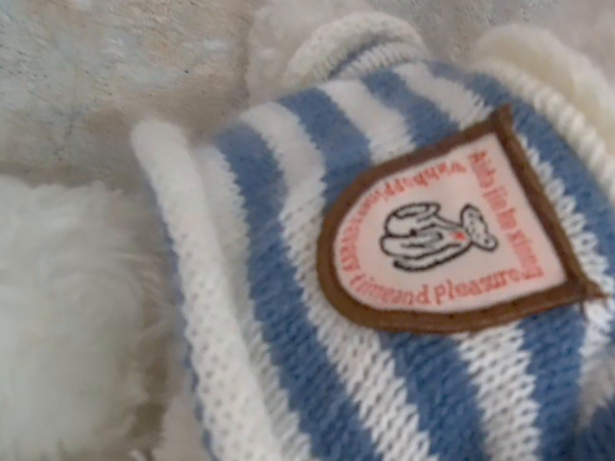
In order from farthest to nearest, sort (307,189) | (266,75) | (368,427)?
1. (266,75)
2. (307,189)
3. (368,427)

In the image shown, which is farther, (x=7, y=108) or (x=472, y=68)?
(x=7, y=108)

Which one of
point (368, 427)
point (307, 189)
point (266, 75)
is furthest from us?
point (266, 75)

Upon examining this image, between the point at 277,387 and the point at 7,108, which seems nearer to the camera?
the point at 277,387

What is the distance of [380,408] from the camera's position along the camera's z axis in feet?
0.244

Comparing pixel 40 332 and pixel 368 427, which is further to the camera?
pixel 40 332

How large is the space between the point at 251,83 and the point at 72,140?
54mm

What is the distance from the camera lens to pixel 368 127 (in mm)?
106

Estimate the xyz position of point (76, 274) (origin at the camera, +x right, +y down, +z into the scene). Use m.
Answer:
(-0.041, 0.009, 0.118)

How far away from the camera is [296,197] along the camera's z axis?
97 millimetres

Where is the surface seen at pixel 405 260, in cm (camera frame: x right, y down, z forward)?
(1.4, 0.4, 8.4)

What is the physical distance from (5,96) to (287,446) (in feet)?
0.402

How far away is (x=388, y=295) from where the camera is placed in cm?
8.1

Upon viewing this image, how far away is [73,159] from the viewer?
164mm

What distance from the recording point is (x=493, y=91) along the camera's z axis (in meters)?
0.102

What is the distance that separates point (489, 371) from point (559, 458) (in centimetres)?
1.5

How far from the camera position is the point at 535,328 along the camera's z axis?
0.248ft

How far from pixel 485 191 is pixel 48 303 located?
0.076 metres

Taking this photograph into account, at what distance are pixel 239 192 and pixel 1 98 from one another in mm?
87

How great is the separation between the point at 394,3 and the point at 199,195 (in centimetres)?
16.4

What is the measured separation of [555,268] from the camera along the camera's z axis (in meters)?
0.079

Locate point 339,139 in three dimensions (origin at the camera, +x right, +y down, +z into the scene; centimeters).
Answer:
(0.6, -1.4, 10.6)

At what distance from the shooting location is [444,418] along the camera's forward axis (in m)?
0.073
